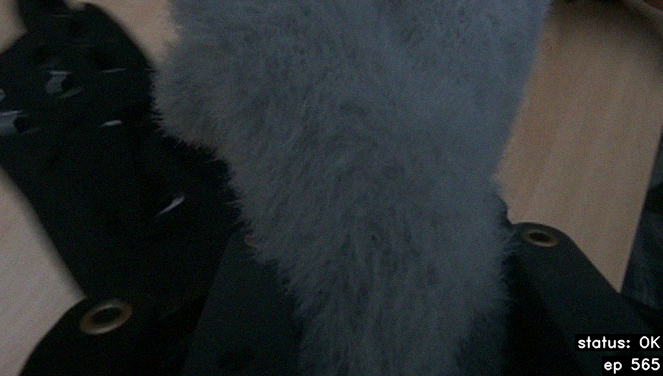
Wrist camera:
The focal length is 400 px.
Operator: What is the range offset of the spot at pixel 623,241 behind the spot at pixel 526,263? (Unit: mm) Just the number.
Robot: 205
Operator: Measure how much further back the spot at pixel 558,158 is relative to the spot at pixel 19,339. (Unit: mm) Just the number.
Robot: 90
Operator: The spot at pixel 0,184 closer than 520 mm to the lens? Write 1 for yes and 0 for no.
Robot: 1
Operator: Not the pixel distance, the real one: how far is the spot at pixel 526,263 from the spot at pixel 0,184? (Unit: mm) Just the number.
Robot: 254
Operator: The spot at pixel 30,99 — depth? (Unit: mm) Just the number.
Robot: 219
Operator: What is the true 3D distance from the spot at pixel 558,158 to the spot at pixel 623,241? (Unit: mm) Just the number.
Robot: 73
